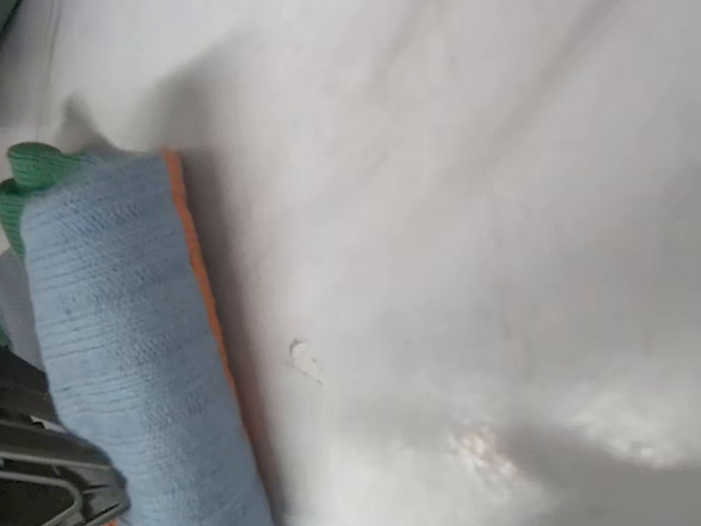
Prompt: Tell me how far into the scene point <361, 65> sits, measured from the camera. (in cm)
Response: roughly 10.1 cm

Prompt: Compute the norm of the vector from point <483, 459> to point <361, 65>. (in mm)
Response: roughly 63 mm

